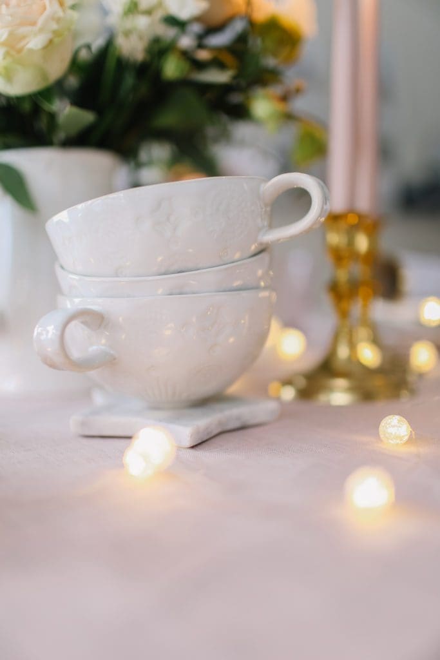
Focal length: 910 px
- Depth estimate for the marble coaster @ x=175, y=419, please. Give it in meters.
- 0.407 meters or so.
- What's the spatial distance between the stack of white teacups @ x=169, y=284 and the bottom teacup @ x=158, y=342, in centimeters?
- Somewhere around 2.6 centimeters.
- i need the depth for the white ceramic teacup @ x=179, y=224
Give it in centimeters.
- The white ceramic teacup @ x=179, y=224 sits about 39.1 centimeters away.
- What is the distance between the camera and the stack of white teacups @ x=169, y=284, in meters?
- About 0.394 meters.
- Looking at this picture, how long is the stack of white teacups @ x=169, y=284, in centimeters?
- That's around 14.3 centimeters.
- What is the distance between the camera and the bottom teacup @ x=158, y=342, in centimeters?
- It's 39.4 centimeters away.
